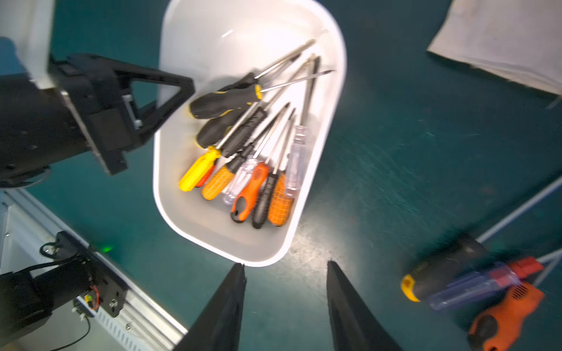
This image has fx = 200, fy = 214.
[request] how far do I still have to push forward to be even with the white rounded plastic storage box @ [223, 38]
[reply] about 0.193 m
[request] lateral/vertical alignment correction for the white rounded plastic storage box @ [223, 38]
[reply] left by 0.069 m and up by 0.113 m
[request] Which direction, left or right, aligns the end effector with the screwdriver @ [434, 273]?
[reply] right
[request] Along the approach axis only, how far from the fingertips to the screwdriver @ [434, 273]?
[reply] about 0.076 m
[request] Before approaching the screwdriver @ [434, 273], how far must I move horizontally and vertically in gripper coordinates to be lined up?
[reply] right by 0.153 m and down by 0.091 m
